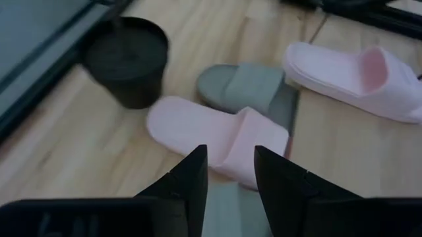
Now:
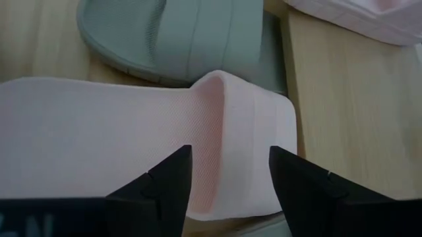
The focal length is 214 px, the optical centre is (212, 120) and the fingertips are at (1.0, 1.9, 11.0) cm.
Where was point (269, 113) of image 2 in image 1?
[269, 131]
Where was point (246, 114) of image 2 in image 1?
[254, 128]
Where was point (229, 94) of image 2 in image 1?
[248, 117]
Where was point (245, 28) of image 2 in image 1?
[266, 90]
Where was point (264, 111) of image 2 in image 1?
[265, 129]
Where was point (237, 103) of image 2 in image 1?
[251, 121]
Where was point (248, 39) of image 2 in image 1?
[266, 95]
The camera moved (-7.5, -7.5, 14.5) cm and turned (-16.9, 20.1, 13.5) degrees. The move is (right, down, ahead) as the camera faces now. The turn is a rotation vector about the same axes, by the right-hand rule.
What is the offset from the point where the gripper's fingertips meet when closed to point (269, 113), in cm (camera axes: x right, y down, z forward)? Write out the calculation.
Same point in image 1: (269, 131)
Lens distortion: small
With the camera's turn undone = (269, 131) rotated by (16.9, -20.1, -13.5) degrees = (187, 62)
Disparity in x = 187 − 269 = -82 px
Pixels from centre = 187 − 212 = -25 px
Depth = (focal length × move right − pixels from centre × move ahead) ÷ disparity = (214 × (-7.5) − (-25) × 14.5) ÷ (-82) = (-1605 − (-362.5)) ÷ (-82) = -1242.5 ÷ (-82) = 15.2 cm
Right of the camera = (x − centre x) × depth ÷ focal length = (269 − 212) × 15.2 ÷ 214 = 4.0 cm
Down from the camera = (y − centre y) × depth ÷ focal length = (113 − 120) × 15.2 ÷ 214 = -0.5 cm
Offset = (right, down, depth) − fingertips = (4.0, -0.5, 15.2) − (1.0, 1.9, 11.0) = (3.0, -2.4, 4.2) cm
Between the fingers? no
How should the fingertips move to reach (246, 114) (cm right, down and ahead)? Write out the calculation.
Same point in image 1: (254, 128)
Lens distortion: small
With the camera's turn undone = (254, 128) rotated by (16.9, -20.1, -13.5) degrees = (171, 62)
Disparity in x = 171 − 246 = -75 px
Pixels from centre = 171 − 212 = -41 px
Depth = (focal length × move right − pixels from centre × move ahead) ÷ disparity = (214 × (-7.5) − (-41) × 14.5) ÷ (-75) = (-1605 − (-594.5)) ÷ (-75) = -1010.5 ÷ (-75) = 13.5 cm
Right of the camera = (x − centre x) × depth ÷ focal length = (246 − 212) × 13.5 ÷ 214 = 2.1 cm
Down from the camera = (y − centre y) × depth ÷ focal length = (114 − 120) × 13.5 ÷ 214 = -0.4 cm
Offset = (right, down, depth) − fingertips = (2.1, -0.4, 13.5) − (1.0, 1.9, 11.0) = (1.1, -2.3, 2.5) cm
Between the fingers? no
